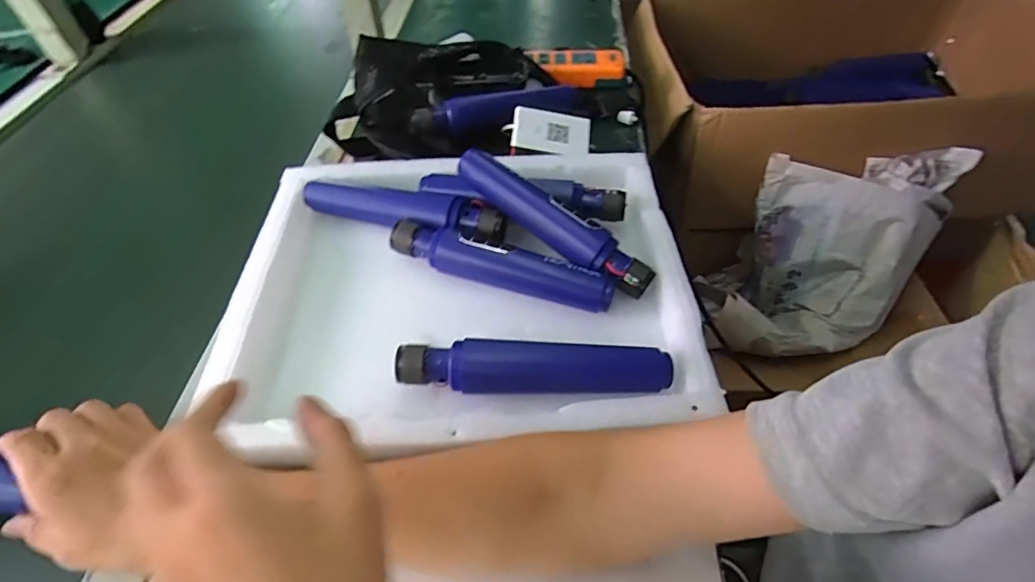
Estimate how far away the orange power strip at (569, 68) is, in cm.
65.7
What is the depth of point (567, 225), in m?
0.404
